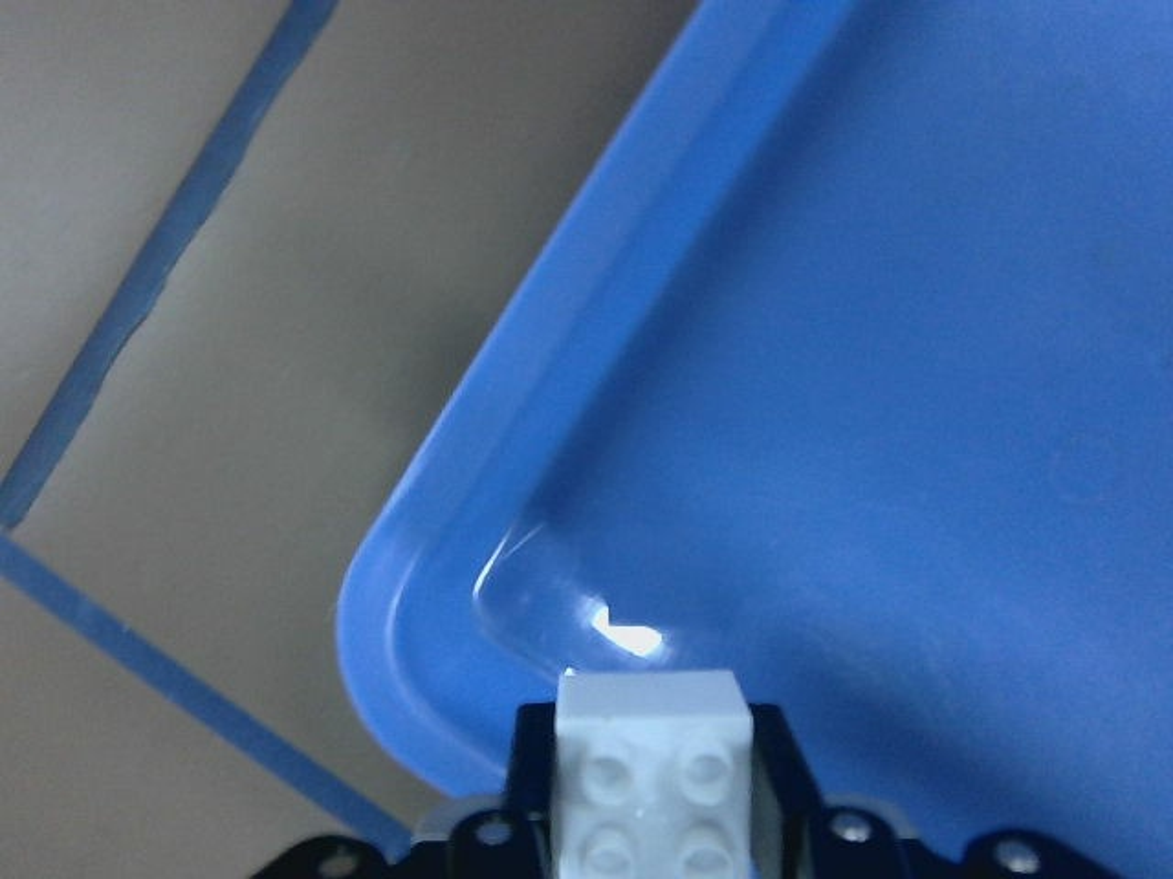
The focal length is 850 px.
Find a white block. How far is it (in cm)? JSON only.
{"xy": [657, 768], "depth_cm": 13.8}
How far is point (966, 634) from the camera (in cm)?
20.9
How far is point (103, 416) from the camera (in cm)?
22.2
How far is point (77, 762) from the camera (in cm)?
23.4
